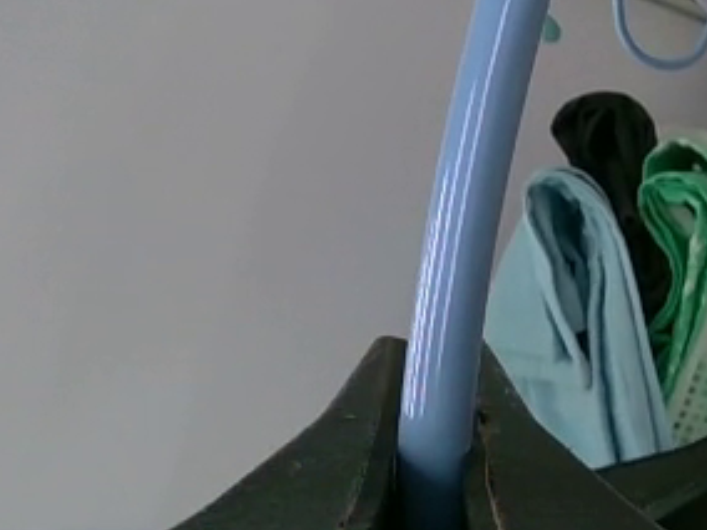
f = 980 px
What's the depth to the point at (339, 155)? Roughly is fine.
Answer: About 1007 mm.
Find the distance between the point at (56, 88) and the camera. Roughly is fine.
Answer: About 968 mm.
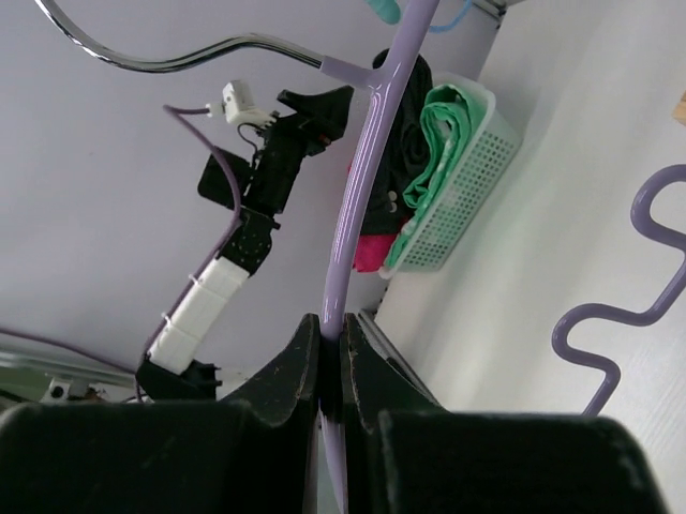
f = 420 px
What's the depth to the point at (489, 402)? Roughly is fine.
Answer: About 581 mm.
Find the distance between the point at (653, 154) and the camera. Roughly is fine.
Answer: About 466 mm.
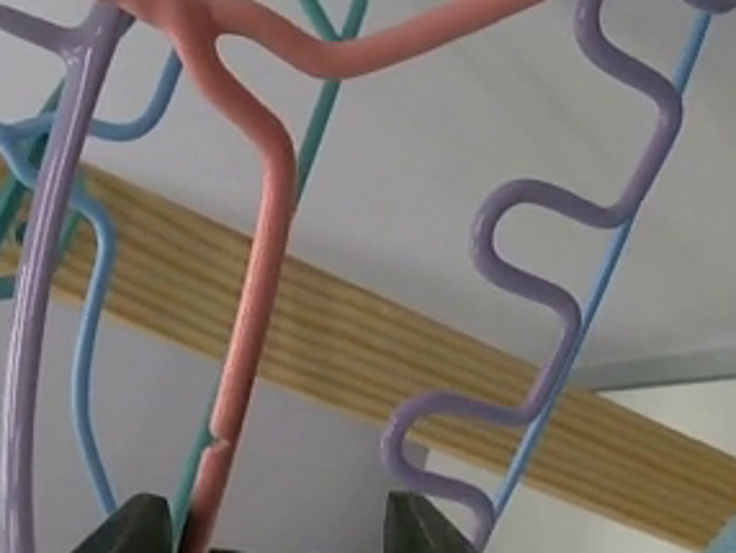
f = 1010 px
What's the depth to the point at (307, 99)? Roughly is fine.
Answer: About 572 mm.
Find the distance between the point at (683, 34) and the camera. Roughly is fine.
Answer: About 446 mm.
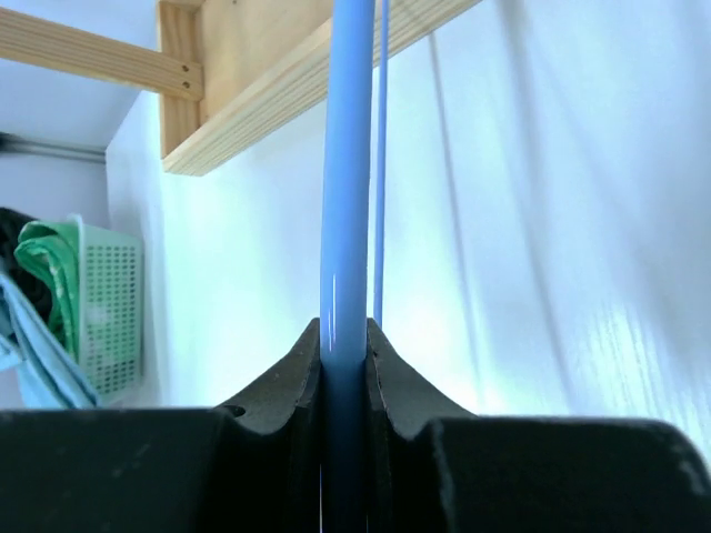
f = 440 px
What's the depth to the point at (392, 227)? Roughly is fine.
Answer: About 329 mm.
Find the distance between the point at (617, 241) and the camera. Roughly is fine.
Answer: About 218 mm.
